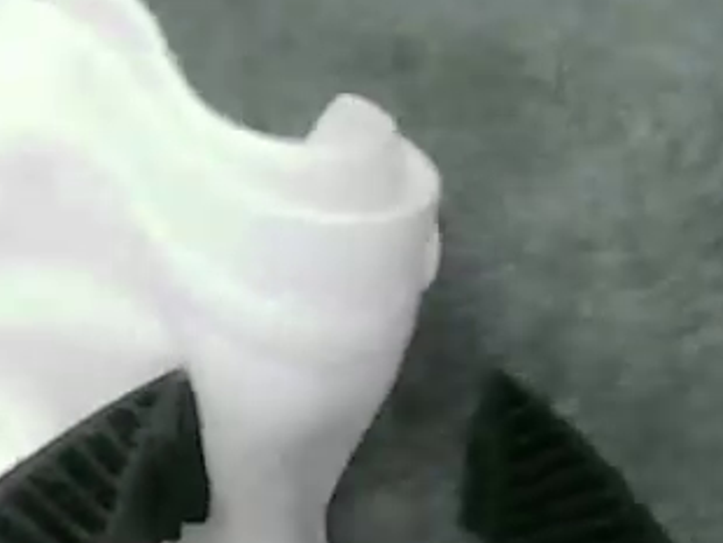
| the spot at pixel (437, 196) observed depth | 0.110 metres |
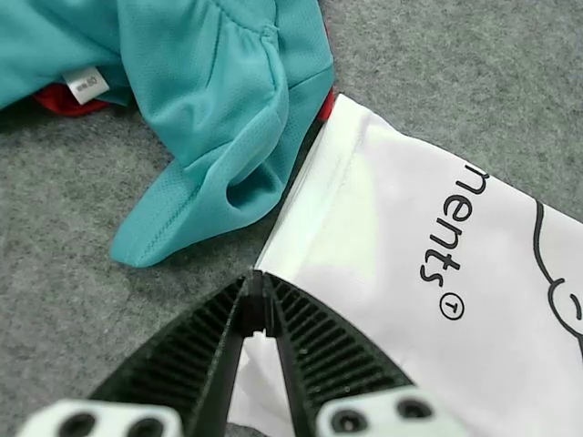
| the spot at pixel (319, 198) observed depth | 0.189 metres |
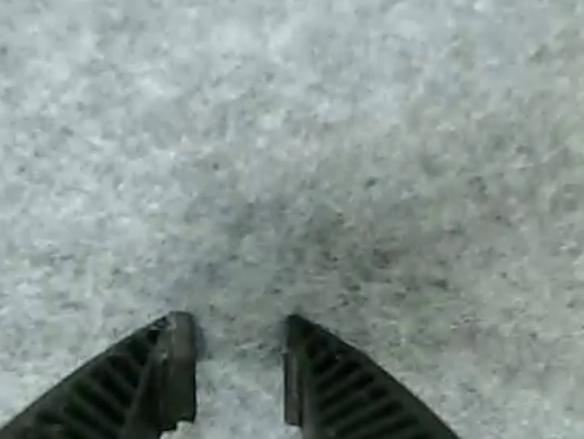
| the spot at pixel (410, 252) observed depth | 0.117 metres |
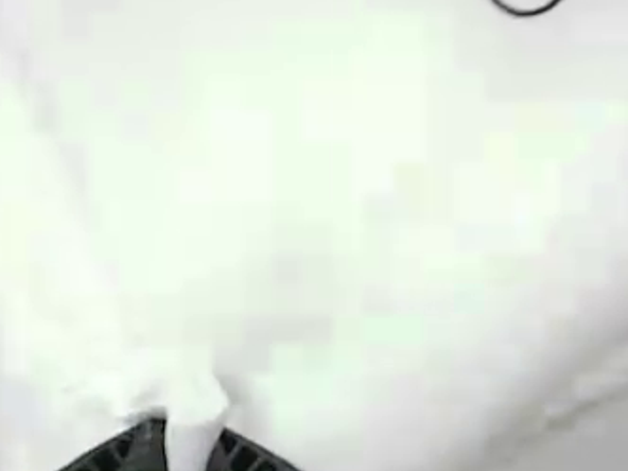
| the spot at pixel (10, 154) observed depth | 0.125 metres |
